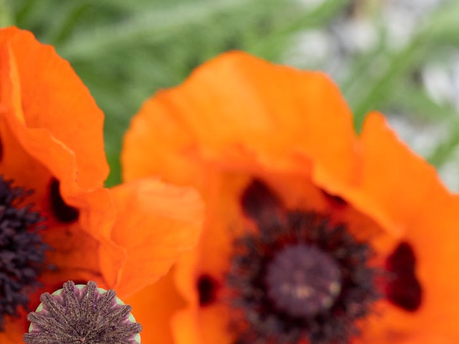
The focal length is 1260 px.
Camera distance of the orange poppy flower at 291,282? 36.7cm.
